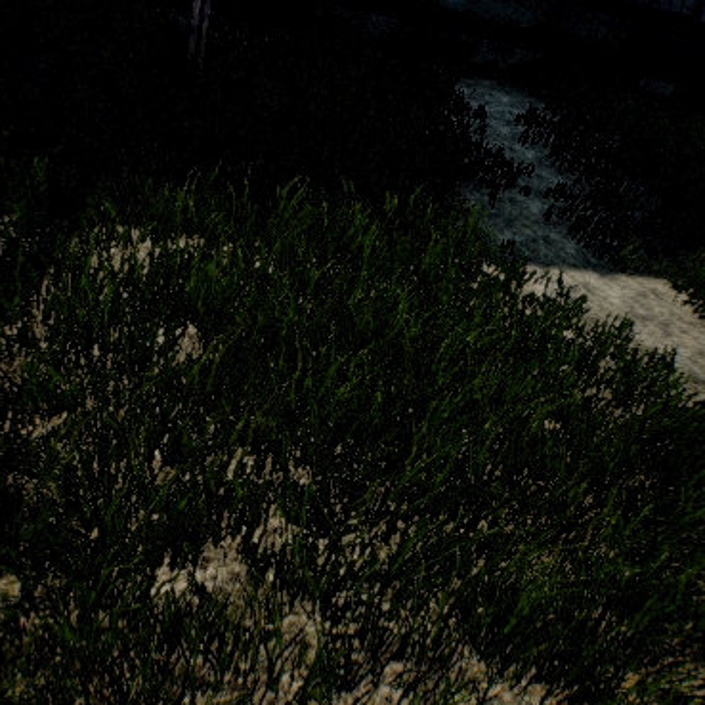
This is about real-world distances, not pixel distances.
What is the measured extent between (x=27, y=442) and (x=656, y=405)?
172 inches

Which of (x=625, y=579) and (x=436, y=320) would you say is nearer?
(x=625, y=579)

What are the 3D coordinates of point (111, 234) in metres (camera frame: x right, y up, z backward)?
(-2.03, 1.02, -4.99)

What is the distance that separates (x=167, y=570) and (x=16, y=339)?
1818mm

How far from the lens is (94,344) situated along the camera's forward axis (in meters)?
3.94

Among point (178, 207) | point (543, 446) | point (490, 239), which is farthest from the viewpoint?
point (490, 239)

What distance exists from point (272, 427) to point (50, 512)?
136 cm

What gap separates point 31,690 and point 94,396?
1745 millimetres

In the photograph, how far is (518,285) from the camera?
20.4ft

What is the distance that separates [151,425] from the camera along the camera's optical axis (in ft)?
11.6

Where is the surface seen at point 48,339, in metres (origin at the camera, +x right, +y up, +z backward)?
(-2.01, 0.11, -4.01)

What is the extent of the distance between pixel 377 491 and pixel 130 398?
1656 mm

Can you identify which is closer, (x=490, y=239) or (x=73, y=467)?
(x=73, y=467)

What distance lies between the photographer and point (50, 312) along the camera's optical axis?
4209 millimetres

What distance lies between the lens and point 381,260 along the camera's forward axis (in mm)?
5642

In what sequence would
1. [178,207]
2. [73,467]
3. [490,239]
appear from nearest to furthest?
[73,467] < [178,207] < [490,239]

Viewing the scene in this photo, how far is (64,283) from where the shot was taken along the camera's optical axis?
454 cm

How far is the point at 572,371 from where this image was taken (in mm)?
5219

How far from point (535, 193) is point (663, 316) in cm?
278

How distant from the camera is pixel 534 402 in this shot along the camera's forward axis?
176 inches

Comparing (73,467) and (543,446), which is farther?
(543,446)

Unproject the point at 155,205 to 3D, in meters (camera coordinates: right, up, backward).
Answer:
(-1.65, 1.25, -4.95)

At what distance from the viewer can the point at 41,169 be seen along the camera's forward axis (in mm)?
5609
